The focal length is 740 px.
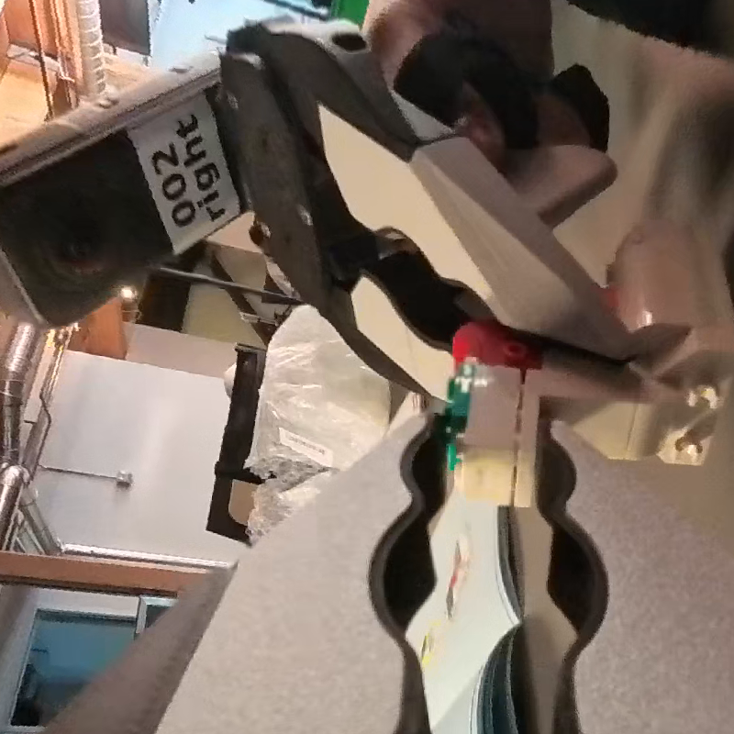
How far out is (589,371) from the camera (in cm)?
15.1

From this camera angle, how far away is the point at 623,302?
0.524 ft

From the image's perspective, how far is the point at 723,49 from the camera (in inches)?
8.50

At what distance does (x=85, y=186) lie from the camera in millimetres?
231

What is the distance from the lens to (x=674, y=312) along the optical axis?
0.150 m

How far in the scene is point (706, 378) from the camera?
0.145m

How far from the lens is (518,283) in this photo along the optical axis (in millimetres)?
157

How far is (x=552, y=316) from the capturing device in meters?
0.153

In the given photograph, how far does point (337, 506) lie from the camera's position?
4.24 inches
